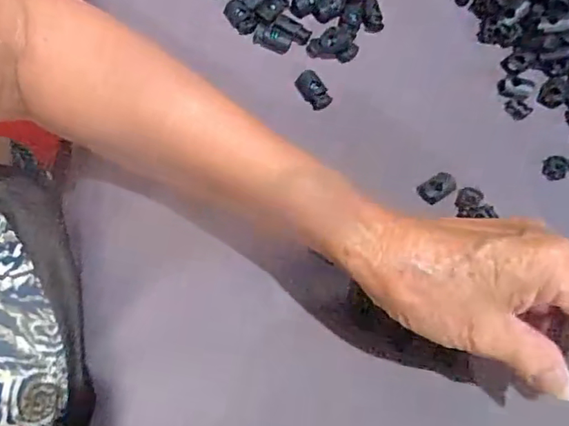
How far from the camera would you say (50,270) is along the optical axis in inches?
14.30

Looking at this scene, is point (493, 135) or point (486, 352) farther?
point (493, 135)

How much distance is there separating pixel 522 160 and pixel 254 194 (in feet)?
0.835

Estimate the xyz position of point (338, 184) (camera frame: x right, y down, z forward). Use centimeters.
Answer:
(2.3, -1.3, 25.9)

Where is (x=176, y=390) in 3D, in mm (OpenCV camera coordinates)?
(-60, 97, 288)

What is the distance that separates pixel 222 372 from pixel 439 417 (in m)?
0.118

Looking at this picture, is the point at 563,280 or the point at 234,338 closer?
the point at 563,280

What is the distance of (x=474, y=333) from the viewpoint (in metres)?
0.252

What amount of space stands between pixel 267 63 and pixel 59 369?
262 millimetres

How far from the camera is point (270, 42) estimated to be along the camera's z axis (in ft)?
1.289

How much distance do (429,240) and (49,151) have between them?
0.292 meters

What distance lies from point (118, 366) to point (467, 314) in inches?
6.98

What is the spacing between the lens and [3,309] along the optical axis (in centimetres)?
30.6

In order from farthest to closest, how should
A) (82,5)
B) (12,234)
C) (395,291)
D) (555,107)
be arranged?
(555,107) > (12,234) > (82,5) > (395,291)

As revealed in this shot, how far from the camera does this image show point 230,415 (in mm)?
289

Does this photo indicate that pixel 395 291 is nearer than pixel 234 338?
Yes

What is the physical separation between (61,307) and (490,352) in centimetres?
26.6

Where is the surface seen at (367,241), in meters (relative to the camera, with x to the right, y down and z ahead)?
(0.036, 0.013, 0.249)

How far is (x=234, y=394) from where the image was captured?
11.52 inches

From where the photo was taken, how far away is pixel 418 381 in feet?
1.007

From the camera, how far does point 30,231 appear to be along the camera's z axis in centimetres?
36.7

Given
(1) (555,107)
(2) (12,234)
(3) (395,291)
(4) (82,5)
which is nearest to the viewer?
(3) (395,291)

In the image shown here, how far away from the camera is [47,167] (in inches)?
15.74
